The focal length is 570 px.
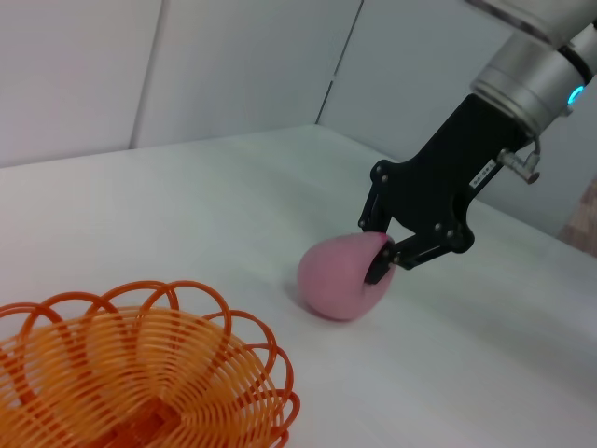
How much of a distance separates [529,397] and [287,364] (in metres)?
0.21

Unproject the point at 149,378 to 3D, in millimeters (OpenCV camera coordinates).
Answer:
(-69, 74, 278)

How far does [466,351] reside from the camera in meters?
0.43

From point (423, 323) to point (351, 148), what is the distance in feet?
1.40

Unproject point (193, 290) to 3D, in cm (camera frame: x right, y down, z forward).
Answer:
(-6.6, 4.2, 37.8)

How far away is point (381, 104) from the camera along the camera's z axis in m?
0.85

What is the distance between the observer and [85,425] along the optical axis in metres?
0.25

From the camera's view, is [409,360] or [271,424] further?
[409,360]

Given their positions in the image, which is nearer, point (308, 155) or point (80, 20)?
point (80, 20)

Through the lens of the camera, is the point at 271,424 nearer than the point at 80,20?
Yes

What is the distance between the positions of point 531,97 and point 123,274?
26.8cm

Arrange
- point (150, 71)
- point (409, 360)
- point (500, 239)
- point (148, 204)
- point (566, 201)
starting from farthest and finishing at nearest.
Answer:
point (566, 201) → point (500, 239) → point (150, 71) → point (148, 204) → point (409, 360)

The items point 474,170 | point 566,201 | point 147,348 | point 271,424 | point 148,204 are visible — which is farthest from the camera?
point 566,201

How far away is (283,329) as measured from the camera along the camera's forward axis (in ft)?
1.23

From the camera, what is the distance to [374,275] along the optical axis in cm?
38.4

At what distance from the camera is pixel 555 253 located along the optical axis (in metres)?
0.71

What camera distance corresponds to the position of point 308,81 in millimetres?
796

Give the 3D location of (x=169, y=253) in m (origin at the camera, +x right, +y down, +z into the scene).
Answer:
(-0.088, 0.019, 0.409)

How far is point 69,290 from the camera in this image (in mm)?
337

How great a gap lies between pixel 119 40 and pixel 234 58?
169 mm

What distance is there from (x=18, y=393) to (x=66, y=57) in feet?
0.95

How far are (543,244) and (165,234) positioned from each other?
0.51 meters

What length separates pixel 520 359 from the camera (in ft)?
1.46
